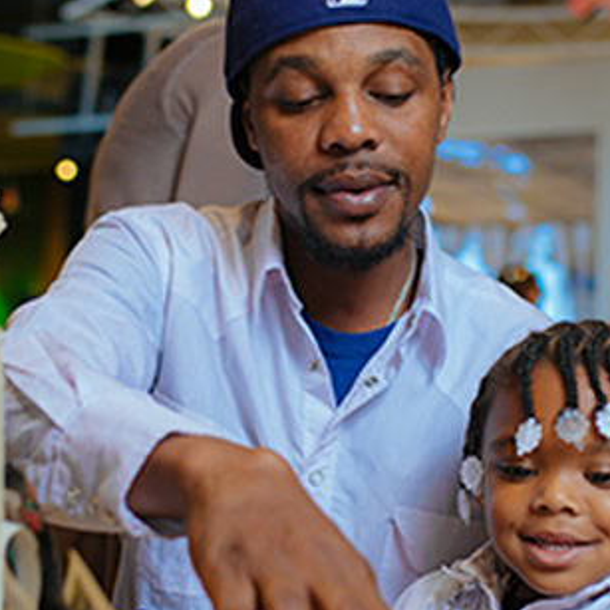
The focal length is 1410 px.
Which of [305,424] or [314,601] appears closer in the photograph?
[314,601]

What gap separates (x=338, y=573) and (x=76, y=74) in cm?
637

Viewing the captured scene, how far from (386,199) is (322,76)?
0.52ft

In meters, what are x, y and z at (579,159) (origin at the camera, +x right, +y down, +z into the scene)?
(1.66, -0.88, 8.50)

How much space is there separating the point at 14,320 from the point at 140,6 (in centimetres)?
518

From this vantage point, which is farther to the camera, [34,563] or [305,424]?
[305,424]

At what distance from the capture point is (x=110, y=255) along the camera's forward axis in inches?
65.8

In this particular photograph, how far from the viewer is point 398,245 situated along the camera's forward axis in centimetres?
169

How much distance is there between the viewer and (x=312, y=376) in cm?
170

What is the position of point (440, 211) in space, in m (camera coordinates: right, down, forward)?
(0.85, -0.59, 8.87)

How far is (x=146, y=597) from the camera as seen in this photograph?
66.8 inches

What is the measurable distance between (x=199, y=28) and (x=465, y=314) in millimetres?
667

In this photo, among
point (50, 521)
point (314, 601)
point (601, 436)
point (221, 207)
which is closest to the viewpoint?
point (314, 601)

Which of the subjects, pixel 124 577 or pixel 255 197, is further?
pixel 255 197

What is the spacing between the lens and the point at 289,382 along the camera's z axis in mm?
1712

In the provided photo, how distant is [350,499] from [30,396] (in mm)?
633

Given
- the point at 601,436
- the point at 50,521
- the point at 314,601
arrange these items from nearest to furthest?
the point at 314,601
the point at 50,521
the point at 601,436

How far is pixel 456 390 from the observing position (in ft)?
5.69

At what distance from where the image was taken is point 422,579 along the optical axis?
1.62 meters

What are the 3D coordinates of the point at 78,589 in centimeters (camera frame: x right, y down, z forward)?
(-14, 18, 88)

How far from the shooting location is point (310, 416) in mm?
1702

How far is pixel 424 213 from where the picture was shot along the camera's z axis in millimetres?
1883

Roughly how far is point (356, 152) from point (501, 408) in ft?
1.08
